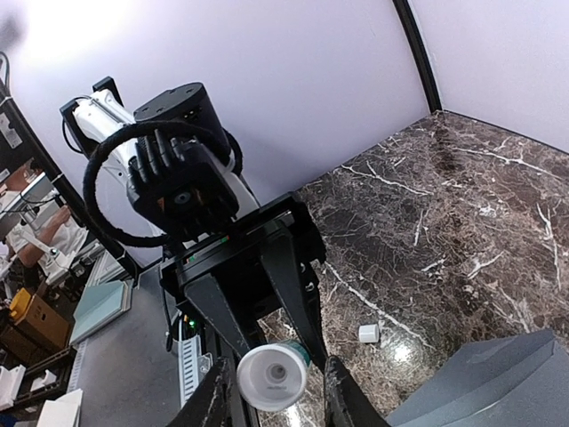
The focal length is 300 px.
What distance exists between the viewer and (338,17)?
645mm

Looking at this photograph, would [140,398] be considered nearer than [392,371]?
No

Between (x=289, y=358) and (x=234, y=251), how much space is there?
79mm

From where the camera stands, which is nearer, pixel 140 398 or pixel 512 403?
pixel 512 403

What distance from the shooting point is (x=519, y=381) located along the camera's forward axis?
221 mm

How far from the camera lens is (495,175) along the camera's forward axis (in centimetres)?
47.0

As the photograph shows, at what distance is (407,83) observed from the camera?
2.511 ft

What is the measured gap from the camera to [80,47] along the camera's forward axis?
0.526m

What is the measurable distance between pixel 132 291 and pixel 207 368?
0.429 m

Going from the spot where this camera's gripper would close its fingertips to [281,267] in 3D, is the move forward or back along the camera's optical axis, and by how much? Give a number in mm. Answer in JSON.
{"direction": "forward", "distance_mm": 61}

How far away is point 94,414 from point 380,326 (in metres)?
0.570

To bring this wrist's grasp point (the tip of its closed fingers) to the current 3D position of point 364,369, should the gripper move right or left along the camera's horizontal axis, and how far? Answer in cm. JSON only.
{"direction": "right", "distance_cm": 11.1}

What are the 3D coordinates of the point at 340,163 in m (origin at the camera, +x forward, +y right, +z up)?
(0.808, 0.173, 0.138)

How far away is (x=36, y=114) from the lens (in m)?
0.559

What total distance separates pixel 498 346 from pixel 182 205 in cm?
33.7

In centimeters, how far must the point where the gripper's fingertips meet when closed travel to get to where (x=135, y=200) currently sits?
8.0

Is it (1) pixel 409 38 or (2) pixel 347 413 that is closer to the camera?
(2) pixel 347 413

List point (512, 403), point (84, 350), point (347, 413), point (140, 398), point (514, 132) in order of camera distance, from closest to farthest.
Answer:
point (347, 413)
point (512, 403)
point (140, 398)
point (514, 132)
point (84, 350)

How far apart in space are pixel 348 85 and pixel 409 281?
1.756 ft

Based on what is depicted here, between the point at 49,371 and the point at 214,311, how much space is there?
82.3cm

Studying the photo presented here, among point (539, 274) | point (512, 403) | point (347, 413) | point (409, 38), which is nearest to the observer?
point (347, 413)

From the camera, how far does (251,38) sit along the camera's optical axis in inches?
24.56

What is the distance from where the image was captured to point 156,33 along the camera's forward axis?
56.4 cm

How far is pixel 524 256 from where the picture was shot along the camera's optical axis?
0.327 metres

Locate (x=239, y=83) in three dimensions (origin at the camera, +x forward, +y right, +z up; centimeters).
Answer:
(66.1, -8.5, 30.4)

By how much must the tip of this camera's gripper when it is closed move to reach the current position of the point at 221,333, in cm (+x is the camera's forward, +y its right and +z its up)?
(5.1, -2.8, -0.8)

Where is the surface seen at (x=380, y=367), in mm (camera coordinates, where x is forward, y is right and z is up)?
(329, 128, -189)
